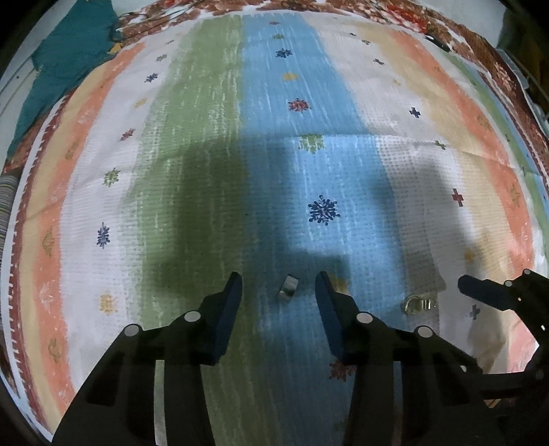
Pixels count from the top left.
<question>Estimate the true distance between the surface at (393, 86) and the surface at (328, 178). (Unit: millimetres)</question>
<answer>182</answer>
<question>Please report the distance between the lens and the surface at (403, 324). (Unit: millimetres)</question>
<answer>127</answer>
<question>How far is the surface at (239, 71) from where the picture was taken in millimetres?</question>
<answer>199</answer>
